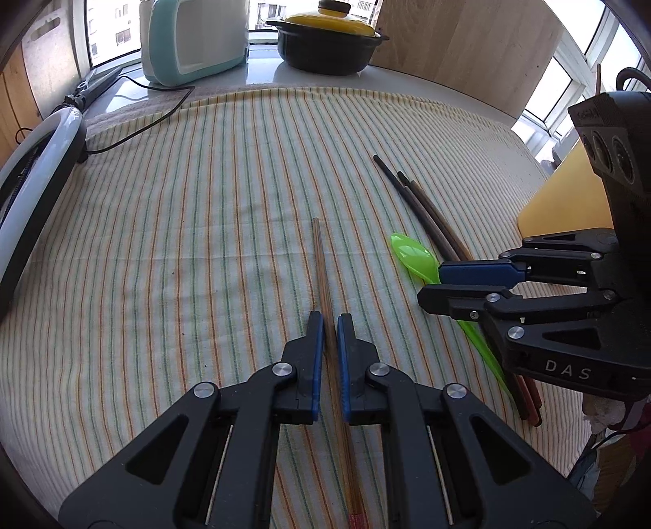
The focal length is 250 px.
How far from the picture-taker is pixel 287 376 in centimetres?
7.5

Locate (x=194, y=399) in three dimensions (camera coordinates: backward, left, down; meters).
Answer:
(-0.059, 0.040, 0.043)

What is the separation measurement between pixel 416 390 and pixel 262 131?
0.214 m

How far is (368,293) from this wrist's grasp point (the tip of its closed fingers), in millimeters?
30

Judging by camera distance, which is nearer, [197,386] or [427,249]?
[197,386]

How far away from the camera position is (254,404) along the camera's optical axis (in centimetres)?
6.2

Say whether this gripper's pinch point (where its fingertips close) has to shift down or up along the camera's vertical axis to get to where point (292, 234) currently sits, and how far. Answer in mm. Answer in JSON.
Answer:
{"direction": "up", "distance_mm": 49}

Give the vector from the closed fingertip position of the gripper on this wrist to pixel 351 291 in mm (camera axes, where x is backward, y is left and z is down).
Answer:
(-10, -14, -16)

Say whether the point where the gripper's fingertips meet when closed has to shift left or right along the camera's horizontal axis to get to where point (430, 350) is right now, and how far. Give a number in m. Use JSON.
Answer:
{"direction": "right", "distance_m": 0.061}

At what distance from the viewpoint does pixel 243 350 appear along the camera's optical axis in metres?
0.113

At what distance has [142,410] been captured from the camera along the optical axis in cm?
8.3

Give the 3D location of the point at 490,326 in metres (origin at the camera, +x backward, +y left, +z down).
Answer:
(-0.089, -0.072, 0.030)

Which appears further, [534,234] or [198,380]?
[534,234]

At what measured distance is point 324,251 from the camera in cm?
15.0

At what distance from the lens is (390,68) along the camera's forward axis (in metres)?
0.389

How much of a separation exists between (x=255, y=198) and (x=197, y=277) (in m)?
0.064

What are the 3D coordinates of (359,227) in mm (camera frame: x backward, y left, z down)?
(-164, -21, -20)

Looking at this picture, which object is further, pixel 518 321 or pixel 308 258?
pixel 308 258

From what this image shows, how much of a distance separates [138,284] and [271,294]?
80mm

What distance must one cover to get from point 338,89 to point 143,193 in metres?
0.245

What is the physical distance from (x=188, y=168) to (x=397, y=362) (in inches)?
7.58

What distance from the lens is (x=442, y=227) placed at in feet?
0.576

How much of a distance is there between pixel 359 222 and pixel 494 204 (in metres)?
0.168

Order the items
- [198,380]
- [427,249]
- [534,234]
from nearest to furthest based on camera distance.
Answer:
[198,380]
[427,249]
[534,234]

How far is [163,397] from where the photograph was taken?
90 millimetres

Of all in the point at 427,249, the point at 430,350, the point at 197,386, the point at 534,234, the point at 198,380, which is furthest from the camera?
the point at 534,234

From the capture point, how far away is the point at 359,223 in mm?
165
